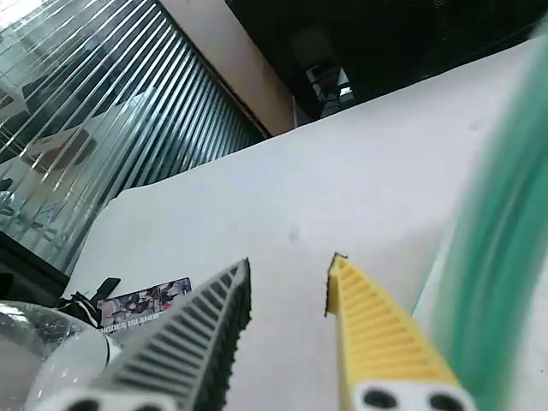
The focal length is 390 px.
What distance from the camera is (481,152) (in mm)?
372

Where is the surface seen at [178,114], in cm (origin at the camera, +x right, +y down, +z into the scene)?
(-24.5, -23.5, 98.9)

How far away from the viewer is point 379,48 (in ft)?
2.074

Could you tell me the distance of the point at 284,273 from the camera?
1.257 feet

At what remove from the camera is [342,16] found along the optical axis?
23.04 inches

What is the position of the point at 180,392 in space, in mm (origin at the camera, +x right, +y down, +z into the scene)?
(-19, 38, 79)

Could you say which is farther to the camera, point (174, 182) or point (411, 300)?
point (174, 182)

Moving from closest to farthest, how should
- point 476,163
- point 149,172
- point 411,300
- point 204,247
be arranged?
1. point 411,300
2. point 476,163
3. point 204,247
4. point 149,172

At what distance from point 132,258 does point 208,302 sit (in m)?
0.454

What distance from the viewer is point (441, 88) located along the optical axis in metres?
0.466

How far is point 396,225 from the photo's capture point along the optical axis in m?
0.361

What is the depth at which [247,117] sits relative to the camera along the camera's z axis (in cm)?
112.3

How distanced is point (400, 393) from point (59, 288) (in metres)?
0.579

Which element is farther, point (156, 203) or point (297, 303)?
point (156, 203)

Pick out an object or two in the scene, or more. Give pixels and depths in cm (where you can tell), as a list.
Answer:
- glass bottle (44, 360)
- small printed card (145, 300): 41.5 cm
- pouch (502, 232)

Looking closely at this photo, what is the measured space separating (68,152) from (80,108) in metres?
0.103

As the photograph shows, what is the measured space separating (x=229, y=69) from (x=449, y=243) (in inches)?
36.00

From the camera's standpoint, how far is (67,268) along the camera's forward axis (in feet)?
1.926
